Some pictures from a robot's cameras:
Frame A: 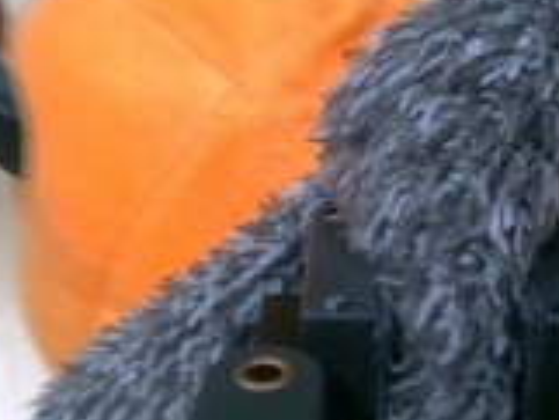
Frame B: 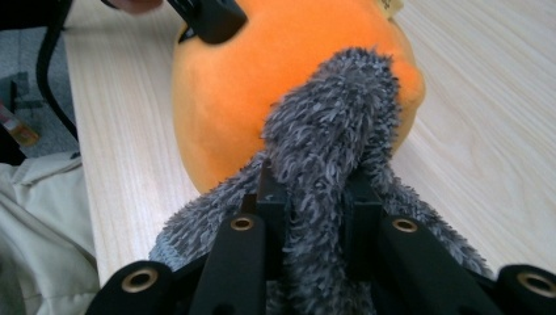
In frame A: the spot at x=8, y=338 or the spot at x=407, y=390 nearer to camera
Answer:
The spot at x=407, y=390 is closer to the camera.
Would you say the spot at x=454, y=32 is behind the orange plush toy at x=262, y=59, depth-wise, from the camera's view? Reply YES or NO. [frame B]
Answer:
YES
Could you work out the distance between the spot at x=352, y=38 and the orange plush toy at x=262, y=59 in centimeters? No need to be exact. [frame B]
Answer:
Roughly 4 centimeters in a straight line.
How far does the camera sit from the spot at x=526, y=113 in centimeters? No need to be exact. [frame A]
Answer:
Estimated at 8 centimeters.
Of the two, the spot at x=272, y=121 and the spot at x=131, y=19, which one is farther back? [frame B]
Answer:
the spot at x=131, y=19
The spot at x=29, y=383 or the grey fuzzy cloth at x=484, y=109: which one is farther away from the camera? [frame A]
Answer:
The spot at x=29, y=383 is the farther one.
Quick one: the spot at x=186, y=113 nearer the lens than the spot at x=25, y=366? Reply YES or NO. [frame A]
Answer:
YES
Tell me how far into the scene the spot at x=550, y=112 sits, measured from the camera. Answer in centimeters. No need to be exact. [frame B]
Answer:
The camera is 21 centimeters from the spot at x=550, y=112.
